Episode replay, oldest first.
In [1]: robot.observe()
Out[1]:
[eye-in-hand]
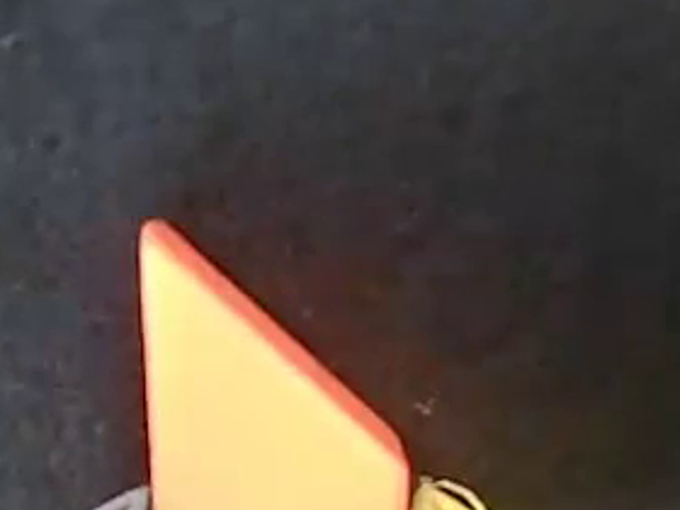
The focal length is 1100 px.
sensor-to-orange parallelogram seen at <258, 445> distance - 108 millimetres
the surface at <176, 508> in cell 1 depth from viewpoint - 111 millimetres
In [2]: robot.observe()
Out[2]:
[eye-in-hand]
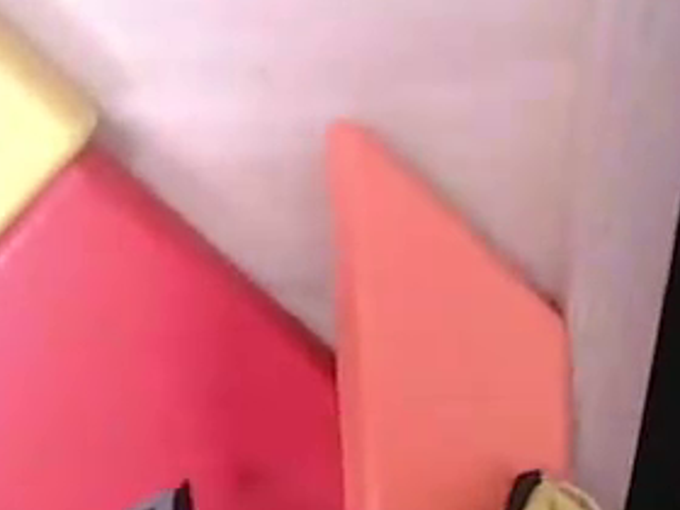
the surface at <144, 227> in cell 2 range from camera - 120 millimetres
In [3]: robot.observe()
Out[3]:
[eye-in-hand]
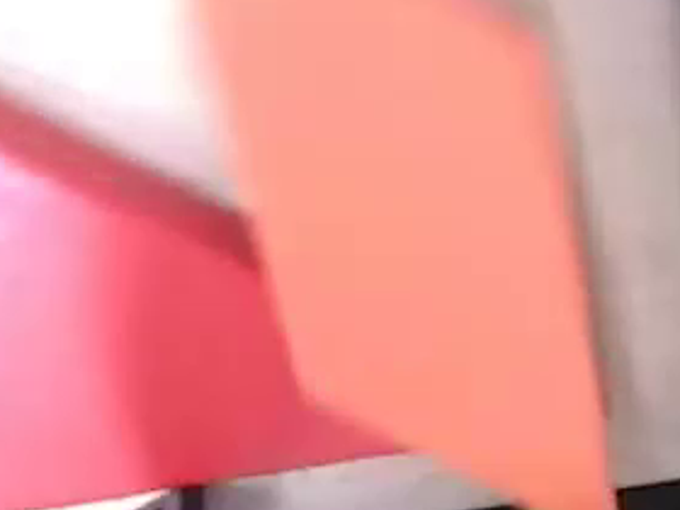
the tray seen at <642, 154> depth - 100 millimetres
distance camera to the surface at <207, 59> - 94 millimetres
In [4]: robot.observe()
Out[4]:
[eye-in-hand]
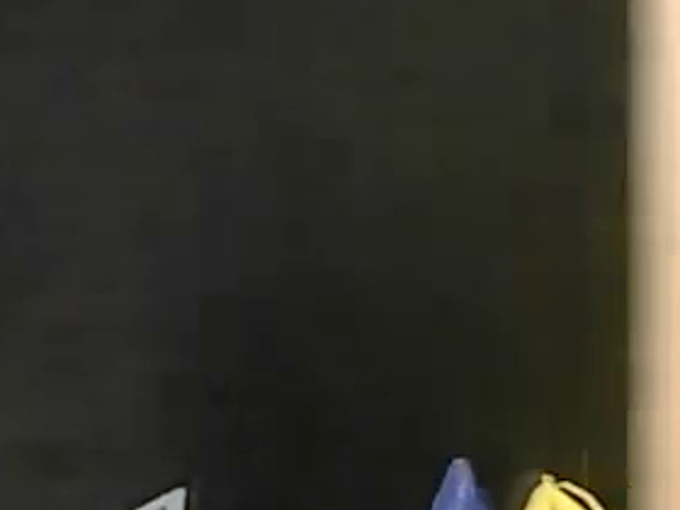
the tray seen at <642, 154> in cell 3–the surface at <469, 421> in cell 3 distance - 28 millimetres
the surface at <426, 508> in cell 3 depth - 123 millimetres
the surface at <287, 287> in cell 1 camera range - 111 millimetres
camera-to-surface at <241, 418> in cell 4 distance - 125 millimetres
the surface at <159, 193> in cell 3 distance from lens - 104 millimetres
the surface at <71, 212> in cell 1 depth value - 107 millimetres
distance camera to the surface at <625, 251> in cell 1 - 112 millimetres
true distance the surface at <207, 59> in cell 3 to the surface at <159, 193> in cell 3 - 16 millimetres
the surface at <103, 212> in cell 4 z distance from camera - 122 millimetres
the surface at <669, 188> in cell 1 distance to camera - 110 millimetres
